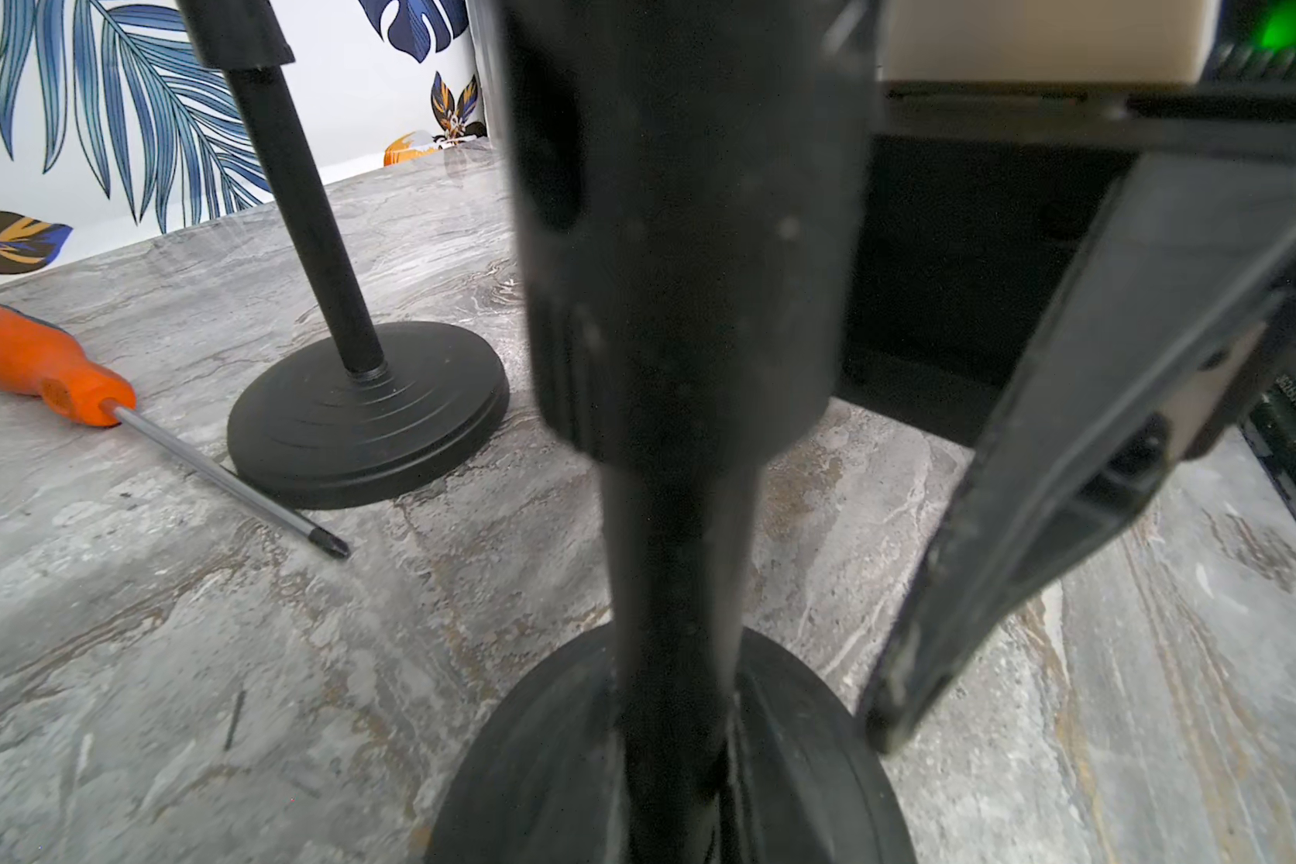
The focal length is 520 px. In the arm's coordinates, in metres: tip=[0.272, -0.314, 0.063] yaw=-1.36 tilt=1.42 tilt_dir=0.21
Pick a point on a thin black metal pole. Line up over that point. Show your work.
Thin black metal pole: at (259, 90)
Spot straight below the gripper: (678, 826)
Offset right in the picture: about -0.132 m
Offset up in the picture: about 0.138 m
Picture right, in the arm's axes = (cos(yaw), sin(yaw)) = (cos(-1.36), sin(-1.36)) = (0.209, -0.978)
Picture up, in the arm's axes = (-sin(yaw), cos(yaw)) = (0.978, 0.209)
Move = offset right * picture right + offset up * picture up = -0.132 * (0.209, -0.978) + 0.138 * (0.978, 0.209) = (0.107, 0.158) m
Target = tip + move = (0.272, -0.314) + (0.107, 0.158) = (0.379, -0.156) m
Length of the move = sqrt(0.107^2 + 0.158^2) = 0.191 m
Already lined up (within 0.02 m)? 0.191 >= 0.02, so no
